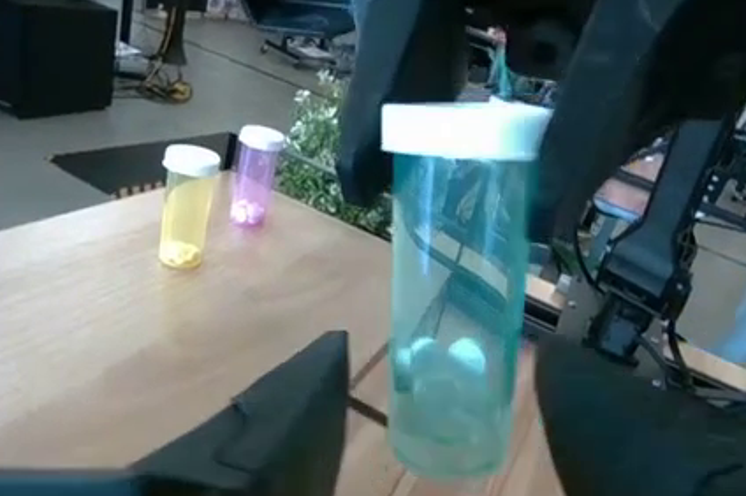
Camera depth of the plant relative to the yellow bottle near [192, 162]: farther.
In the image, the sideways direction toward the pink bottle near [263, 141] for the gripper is left.
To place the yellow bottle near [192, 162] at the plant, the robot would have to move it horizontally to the right in the image.
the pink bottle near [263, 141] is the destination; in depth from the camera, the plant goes closer
